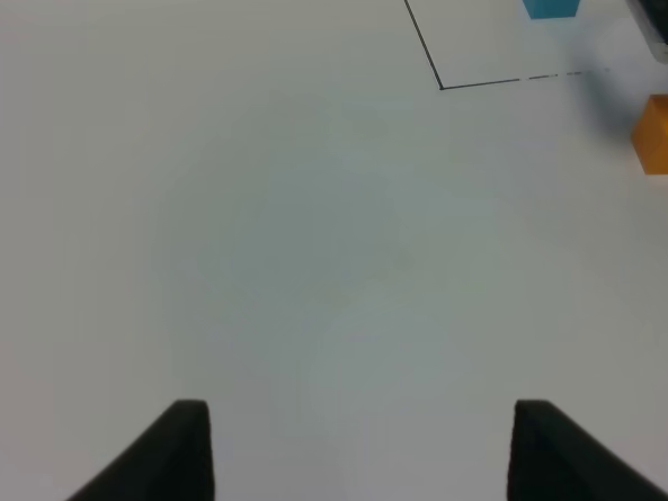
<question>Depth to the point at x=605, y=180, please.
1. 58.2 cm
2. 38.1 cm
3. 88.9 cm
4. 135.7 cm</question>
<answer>2. 38.1 cm</answer>
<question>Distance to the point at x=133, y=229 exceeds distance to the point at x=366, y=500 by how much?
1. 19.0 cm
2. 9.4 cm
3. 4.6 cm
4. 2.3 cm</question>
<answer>2. 9.4 cm</answer>
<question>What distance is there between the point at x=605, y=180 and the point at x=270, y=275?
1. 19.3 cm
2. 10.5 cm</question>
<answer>1. 19.3 cm</answer>
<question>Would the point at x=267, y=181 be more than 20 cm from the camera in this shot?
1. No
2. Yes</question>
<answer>2. Yes</answer>
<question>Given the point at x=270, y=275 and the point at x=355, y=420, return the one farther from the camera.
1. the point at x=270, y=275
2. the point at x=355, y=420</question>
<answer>1. the point at x=270, y=275</answer>
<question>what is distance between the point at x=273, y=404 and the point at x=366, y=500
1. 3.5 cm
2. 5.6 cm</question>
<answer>2. 5.6 cm</answer>
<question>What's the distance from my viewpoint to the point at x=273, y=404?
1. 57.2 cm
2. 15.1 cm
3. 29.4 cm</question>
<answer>3. 29.4 cm</answer>
